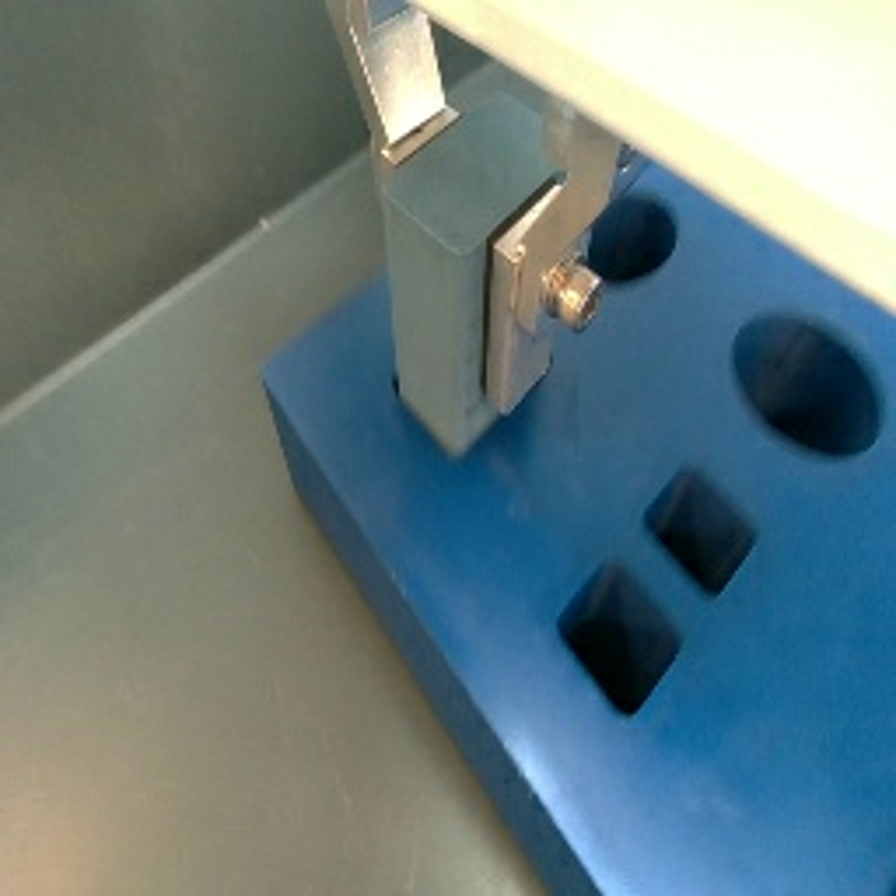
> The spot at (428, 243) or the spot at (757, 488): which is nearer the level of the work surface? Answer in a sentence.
Of the spot at (428, 243) and the spot at (757, 488), the spot at (757, 488) is lower.
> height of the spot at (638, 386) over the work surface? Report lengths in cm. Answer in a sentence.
Measured up from the work surface, the spot at (638, 386) is at 5.3 cm.
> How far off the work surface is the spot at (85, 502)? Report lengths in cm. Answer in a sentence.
Relative to the work surface, the height of the spot at (85, 502) is 0.0 cm.
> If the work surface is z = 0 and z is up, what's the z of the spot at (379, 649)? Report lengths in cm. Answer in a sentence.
Relative to the work surface, the height of the spot at (379, 649) is 0.0 cm.
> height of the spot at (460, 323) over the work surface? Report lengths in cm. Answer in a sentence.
Relative to the work surface, the height of the spot at (460, 323) is 8.5 cm.
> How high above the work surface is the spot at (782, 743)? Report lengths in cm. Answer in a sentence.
Measured up from the work surface, the spot at (782, 743) is at 5.1 cm.
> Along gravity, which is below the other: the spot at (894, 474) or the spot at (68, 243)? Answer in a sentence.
Of the spot at (894, 474) and the spot at (68, 243), the spot at (68, 243) is lower.
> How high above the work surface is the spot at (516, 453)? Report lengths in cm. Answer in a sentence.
Relative to the work surface, the height of the spot at (516, 453) is 5.1 cm.
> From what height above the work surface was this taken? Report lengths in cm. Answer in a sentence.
The lens's height over the work surface is 17.2 cm.
